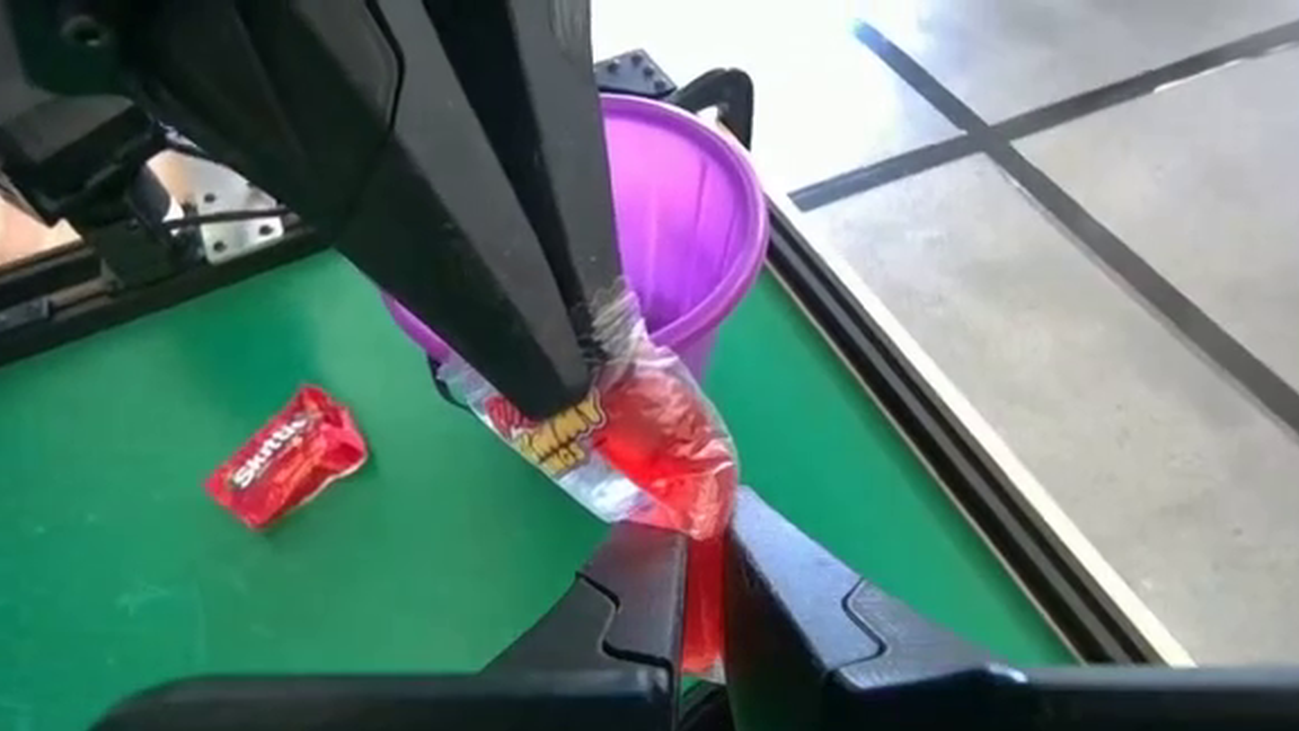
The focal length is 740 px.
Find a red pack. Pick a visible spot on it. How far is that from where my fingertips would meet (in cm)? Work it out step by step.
Where the fingertips would meet: pixel (715, 526), depth ≈ 10.9 cm
Red pack: pixel (303, 452), depth ≈ 39.8 cm
Forward = object depth - fingertip depth = 39.8 - 10.9 = 28.9 cm
Right of the fingertips ≈ -19.6 cm
Down from the fingertips ≈ 0.9 cm
Distance = sqrt(forward^2 + right^2 + down^2) = sqrt(28.9^2 + (-19.6)^2 + 0.9^2) = 34.9 cm
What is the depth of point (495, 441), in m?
0.412
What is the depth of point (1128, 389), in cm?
137.8
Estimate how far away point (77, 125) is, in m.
0.374
